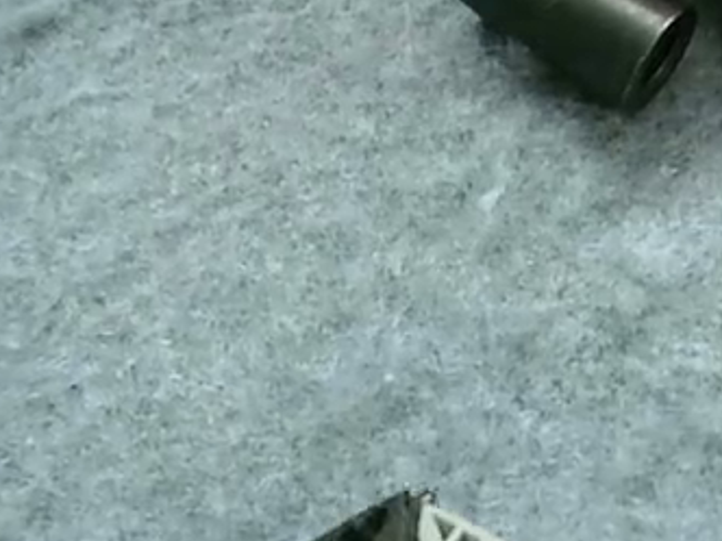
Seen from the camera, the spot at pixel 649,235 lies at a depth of 14.9 cm.
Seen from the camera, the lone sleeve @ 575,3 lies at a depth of 14.7 cm.
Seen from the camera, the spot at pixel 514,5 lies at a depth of 15.2 cm.
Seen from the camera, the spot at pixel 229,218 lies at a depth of 16.8 cm.
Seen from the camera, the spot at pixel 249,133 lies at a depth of 17.2 cm.
